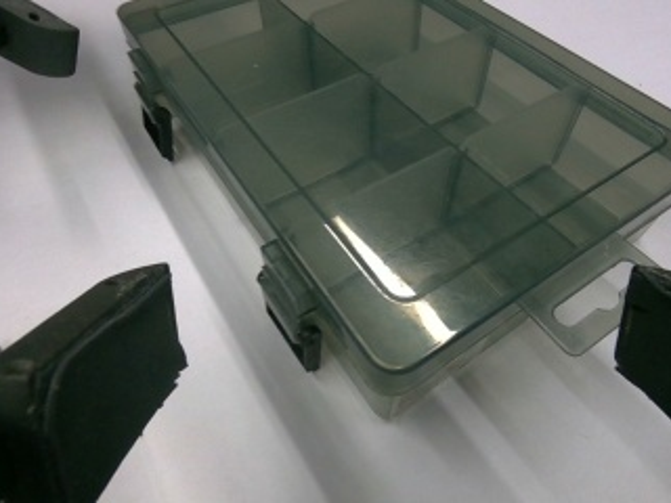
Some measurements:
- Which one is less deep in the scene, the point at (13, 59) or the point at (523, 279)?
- The point at (523, 279).
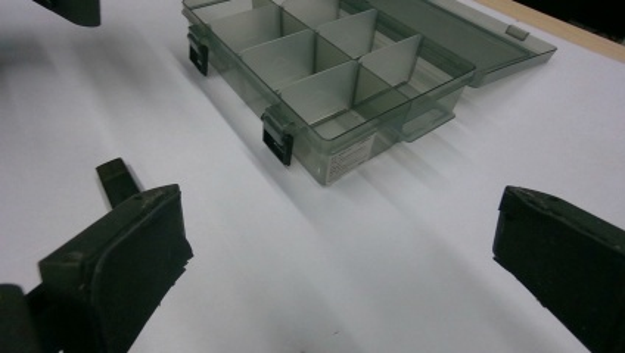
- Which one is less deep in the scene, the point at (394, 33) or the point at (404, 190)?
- The point at (404, 190).
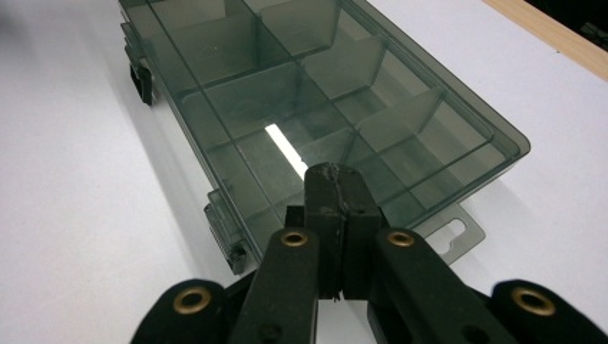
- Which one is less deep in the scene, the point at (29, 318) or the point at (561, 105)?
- The point at (29, 318).
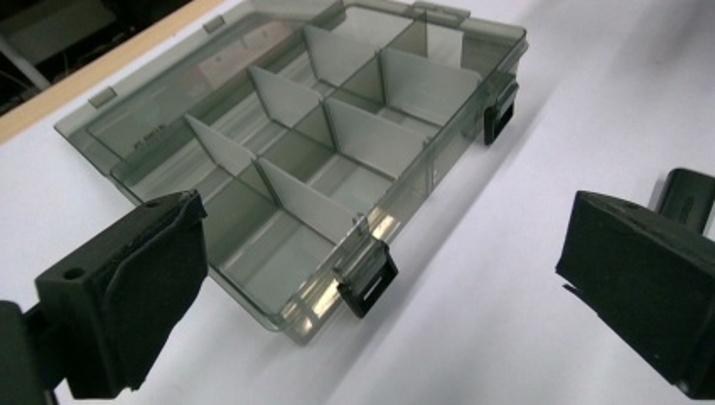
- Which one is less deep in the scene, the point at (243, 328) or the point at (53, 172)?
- The point at (243, 328).
